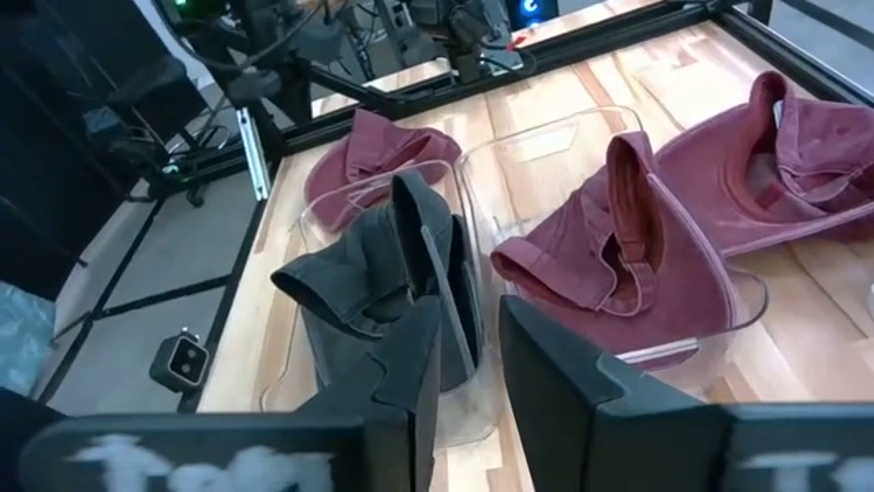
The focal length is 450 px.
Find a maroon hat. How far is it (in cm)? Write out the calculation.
Position in the image: (380, 148)
Endpoints: (304, 195), (419, 129)
Size in the image = √((419 - 304)² + (195 - 129)²) = 133 px
Physical size ≈ 18.9 cm
Distance = focal length × physical size / size in the image = 450 × 18.9 / 133 = 63.9 cm
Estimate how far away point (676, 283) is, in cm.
32.7
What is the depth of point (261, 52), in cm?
51.0
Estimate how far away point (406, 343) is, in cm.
7.9
